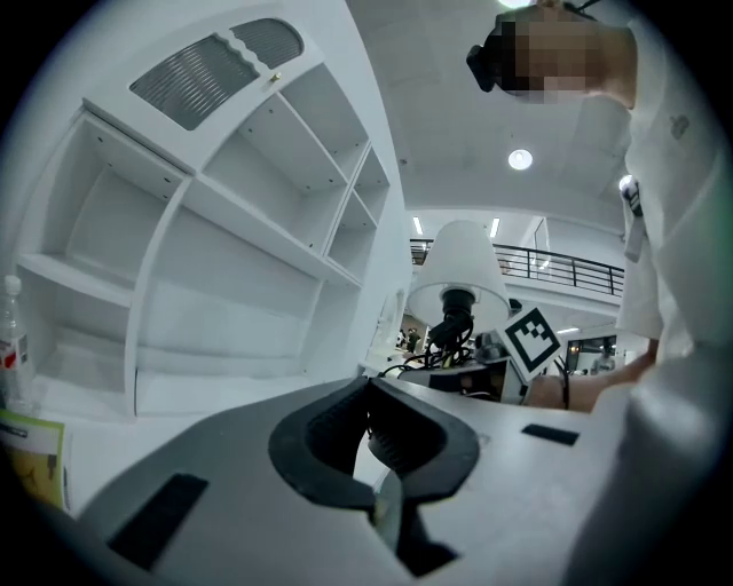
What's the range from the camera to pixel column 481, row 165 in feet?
I'd estimate 12ft.
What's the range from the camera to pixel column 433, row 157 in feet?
I'd estimate 13ft.
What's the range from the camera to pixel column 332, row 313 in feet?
I'd estimate 3ft.
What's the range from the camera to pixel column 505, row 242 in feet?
I'd estimate 15ft.
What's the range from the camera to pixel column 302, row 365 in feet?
I'd estimate 3ft.
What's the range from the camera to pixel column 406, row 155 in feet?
I'd estimate 14ft.
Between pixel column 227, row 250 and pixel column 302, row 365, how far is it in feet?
2ft or so.
